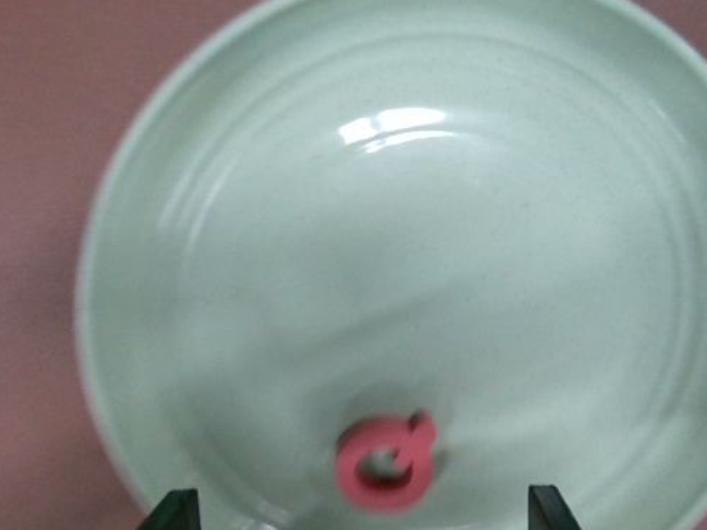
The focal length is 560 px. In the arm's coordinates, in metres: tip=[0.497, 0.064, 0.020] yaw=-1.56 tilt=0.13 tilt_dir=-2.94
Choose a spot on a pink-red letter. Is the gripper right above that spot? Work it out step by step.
Pink-red letter: pixel (389, 463)
Going straight down, the gripper lands at: (365, 465)
Error right in the image: about 0.008 m
Error up in the image: about -0.002 m
Image right, in the arm's axes = (cos(yaw), sin(yaw)) = (cos(-1.56), sin(-1.56)) = (0.011, -1.000)
Image up, in the arm's axes = (-sin(yaw), cos(yaw)) = (1.000, 0.011)
Move = error right * image right + error up * image up = 0.008 * (0.011, -1.000) + (-0.002) * (1.000, 0.011) = (-0.002, -0.008) m
Goal = tip + move = (0.497, 0.064) + (-0.002, -0.008) = (0.495, 0.056) m
Length of the move = sqrt((-0.002)^2 + (-0.008)^2) = 0.008 m
Lined up (within 0.02 m)? 0.008 < 0.02, so yes
